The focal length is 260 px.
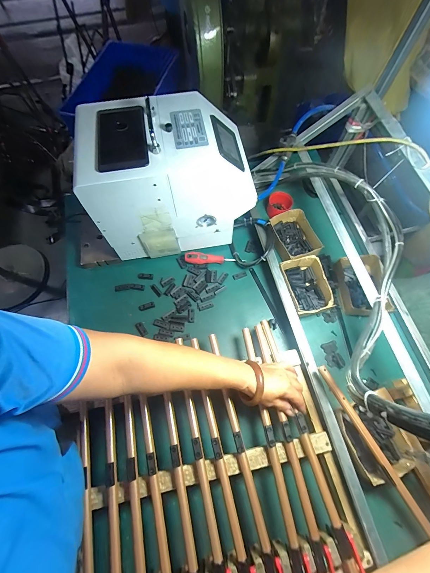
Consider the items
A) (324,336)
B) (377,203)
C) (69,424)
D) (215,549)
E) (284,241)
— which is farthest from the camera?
(284,241)

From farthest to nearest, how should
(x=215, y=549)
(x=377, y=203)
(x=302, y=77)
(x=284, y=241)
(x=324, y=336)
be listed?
(x=302, y=77), (x=284, y=241), (x=324, y=336), (x=377, y=203), (x=215, y=549)

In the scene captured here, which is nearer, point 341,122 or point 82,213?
point 341,122

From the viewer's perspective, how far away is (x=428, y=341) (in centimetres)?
78.7

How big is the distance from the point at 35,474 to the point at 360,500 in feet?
1.713

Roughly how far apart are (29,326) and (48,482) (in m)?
0.186

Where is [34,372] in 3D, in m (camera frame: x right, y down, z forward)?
(-0.168, 0.080, 0.246)

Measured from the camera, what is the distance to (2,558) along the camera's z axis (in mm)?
207

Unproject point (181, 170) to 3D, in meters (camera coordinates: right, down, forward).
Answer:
(-0.061, -0.209, 0.474)

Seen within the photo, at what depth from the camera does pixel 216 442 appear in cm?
49.0

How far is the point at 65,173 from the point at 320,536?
161.4cm

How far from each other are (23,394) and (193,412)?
0.344 m

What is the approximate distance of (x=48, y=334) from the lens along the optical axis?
0.271 metres

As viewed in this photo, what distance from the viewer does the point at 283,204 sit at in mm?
776

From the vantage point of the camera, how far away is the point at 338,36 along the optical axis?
127.7 centimetres

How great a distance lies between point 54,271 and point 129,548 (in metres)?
1.723

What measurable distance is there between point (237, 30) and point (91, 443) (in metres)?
1.202

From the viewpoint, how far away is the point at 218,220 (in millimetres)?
624

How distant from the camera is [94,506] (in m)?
0.466

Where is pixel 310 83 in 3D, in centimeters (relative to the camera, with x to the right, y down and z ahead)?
(54.5, -116.2, 150.7)

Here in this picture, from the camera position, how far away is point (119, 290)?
2.270 ft

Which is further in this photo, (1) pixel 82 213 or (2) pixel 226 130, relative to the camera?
(1) pixel 82 213

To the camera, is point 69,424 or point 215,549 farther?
point 69,424
